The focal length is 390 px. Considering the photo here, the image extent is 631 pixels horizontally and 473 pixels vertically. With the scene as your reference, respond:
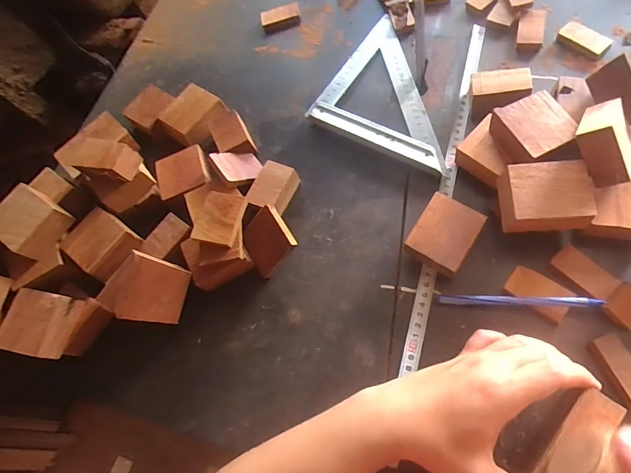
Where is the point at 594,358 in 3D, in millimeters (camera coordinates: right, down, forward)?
(235, 103, 305)

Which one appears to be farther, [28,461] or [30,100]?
[28,461]

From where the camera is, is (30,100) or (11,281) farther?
(30,100)

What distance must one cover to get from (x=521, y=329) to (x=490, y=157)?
169mm

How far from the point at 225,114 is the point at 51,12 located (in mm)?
420

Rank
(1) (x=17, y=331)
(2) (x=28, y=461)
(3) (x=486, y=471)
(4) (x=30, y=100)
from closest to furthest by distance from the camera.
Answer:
1. (3) (x=486, y=471)
2. (1) (x=17, y=331)
3. (4) (x=30, y=100)
4. (2) (x=28, y=461)

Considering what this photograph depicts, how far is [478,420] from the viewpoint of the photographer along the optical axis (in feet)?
0.83

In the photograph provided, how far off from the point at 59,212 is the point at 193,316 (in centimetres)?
17.4

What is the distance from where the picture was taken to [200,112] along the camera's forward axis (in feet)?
1.62

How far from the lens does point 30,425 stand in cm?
135.6

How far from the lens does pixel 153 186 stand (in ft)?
1.55

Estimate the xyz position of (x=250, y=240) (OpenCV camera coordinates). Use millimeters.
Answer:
(-67, 4, 421)

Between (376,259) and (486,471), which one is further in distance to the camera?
(376,259)

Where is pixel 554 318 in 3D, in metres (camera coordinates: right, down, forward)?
(0.212, 0.073, 0.324)

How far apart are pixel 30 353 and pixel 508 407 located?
17.08 inches

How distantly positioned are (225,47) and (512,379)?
0.55 meters

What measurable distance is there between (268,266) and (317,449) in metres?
0.18

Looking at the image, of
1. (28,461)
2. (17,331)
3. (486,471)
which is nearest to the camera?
(486,471)

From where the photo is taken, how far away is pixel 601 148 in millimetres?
296

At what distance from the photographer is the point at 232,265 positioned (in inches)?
15.97

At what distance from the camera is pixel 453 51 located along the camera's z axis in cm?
46.7

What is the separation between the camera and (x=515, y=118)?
0.35 meters

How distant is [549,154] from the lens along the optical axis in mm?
325
